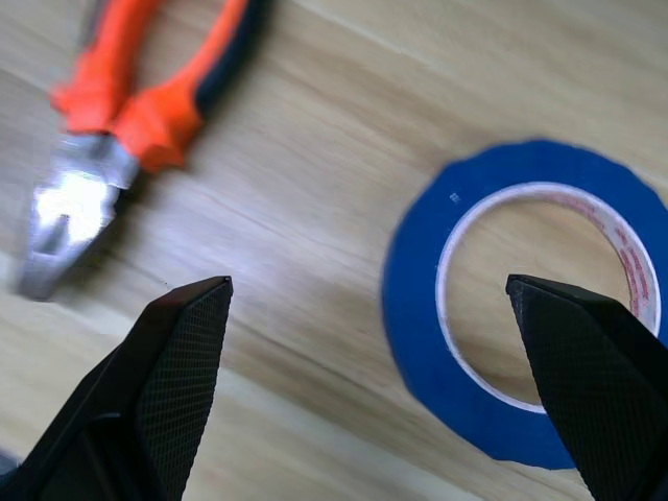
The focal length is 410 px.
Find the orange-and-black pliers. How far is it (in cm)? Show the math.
Position in the image: (123, 135)
Edge pixels: (53, 96), (175, 164)
Size in pixels = √((175 − 53)² + (164 − 96)²) = 140 px
Actual size ≈ 4.8 cm
Distance = focal length × actual size / size in pixels = 410 × 4.8 / 140 = 14.1 cm
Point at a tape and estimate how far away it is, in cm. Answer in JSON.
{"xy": [423, 336], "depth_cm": 15.1}
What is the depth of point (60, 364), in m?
0.14
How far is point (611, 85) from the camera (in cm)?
17.5
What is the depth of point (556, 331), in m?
0.08
